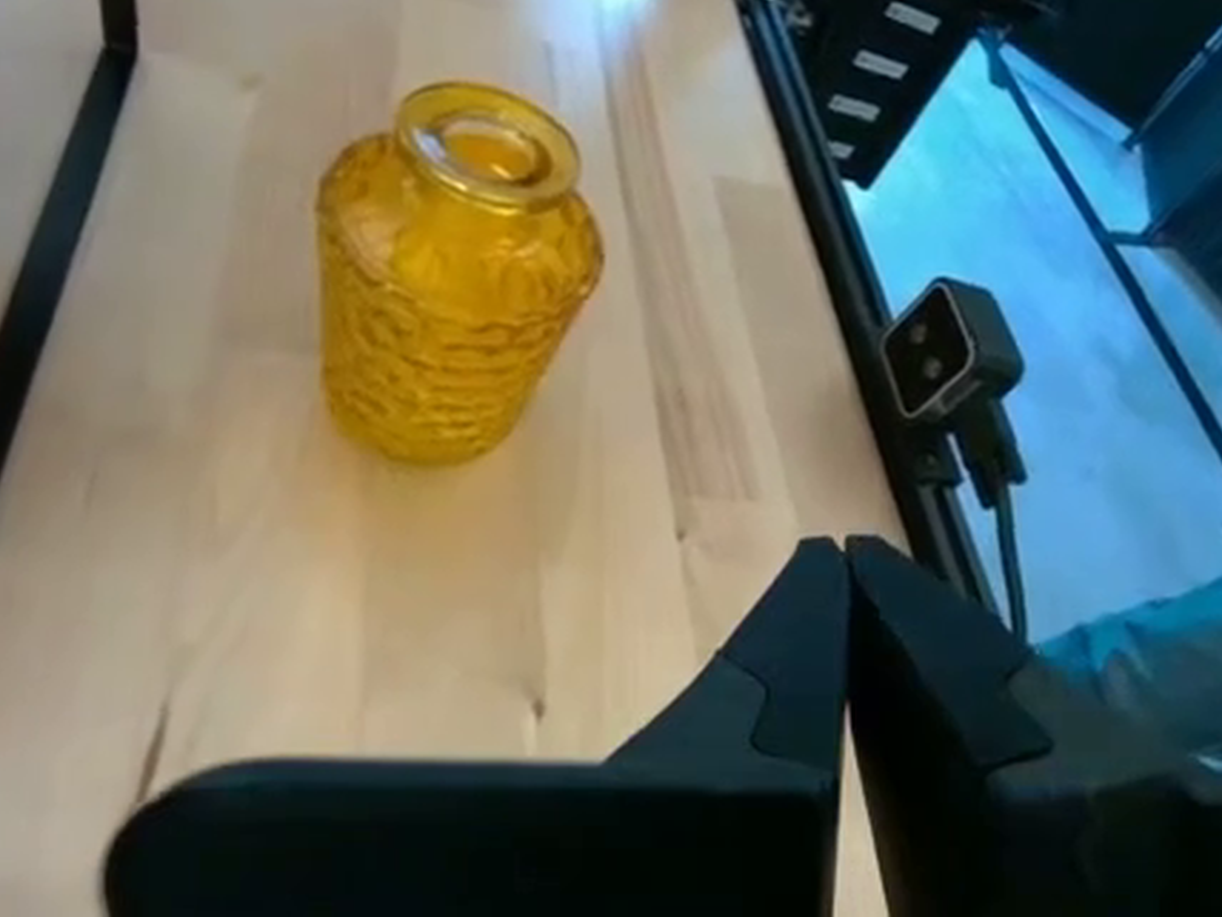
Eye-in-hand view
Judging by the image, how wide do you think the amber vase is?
For the amber vase, the width is 72 mm.

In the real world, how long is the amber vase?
The longest measurement of the amber vase is around 106 mm.

